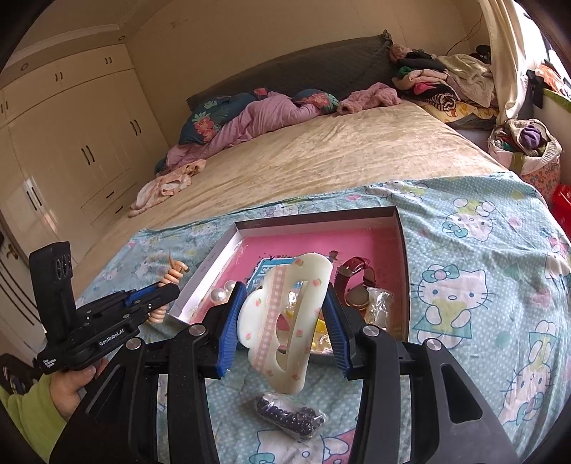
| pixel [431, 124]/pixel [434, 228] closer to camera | Pixel [434, 228] |
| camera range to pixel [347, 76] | 1.441 m |
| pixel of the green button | Green button not found |
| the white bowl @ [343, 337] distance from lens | Can't see any white bowl |
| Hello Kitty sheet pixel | [464, 286] |
